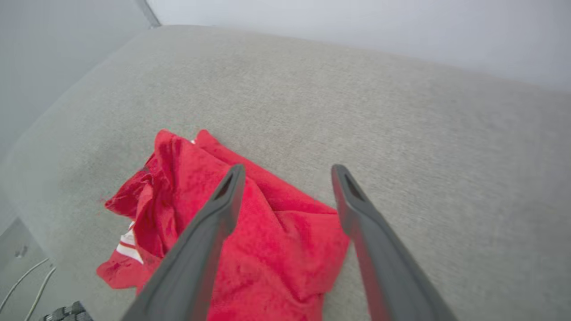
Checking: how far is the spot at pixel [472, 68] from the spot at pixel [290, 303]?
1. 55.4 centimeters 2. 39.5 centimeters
1. 55.4 centimeters
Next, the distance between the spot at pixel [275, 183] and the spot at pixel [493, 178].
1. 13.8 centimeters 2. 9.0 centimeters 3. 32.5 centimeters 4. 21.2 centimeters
4. 21.2 centimeters
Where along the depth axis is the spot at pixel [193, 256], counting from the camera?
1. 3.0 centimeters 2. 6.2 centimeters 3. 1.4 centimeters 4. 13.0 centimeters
2. 6.2 centimeters
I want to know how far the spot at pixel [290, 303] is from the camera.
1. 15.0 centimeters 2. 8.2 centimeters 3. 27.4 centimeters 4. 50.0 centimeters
1. 15.0 centimeters
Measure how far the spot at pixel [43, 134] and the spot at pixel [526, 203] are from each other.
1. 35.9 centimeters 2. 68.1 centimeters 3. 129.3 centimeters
2. 68.1 centimeters
